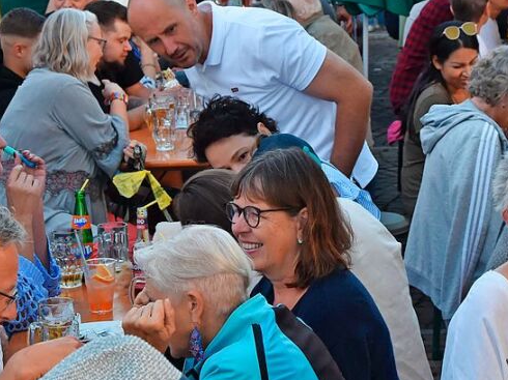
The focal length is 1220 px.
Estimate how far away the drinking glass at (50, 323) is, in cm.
405.1
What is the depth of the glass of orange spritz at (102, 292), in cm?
449.6
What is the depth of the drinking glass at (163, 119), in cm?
685.5
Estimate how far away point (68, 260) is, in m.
4.72
